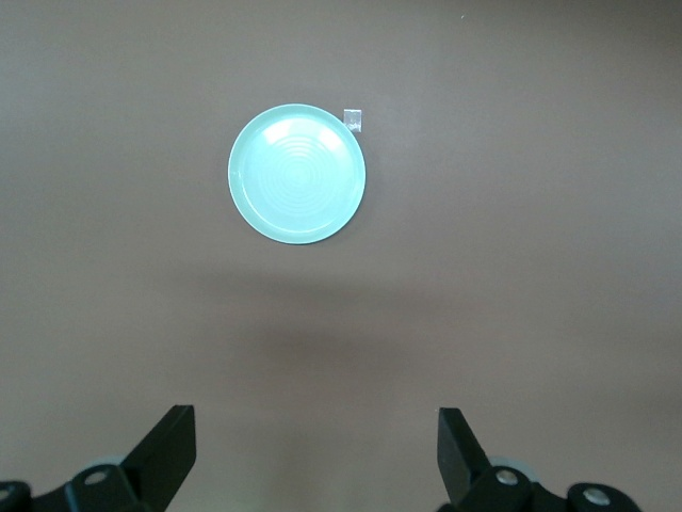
Prompt: I'm about to grab the plate @ (296, 162). How wide is it?
A. 112 mm B. 184 mm
Response: B

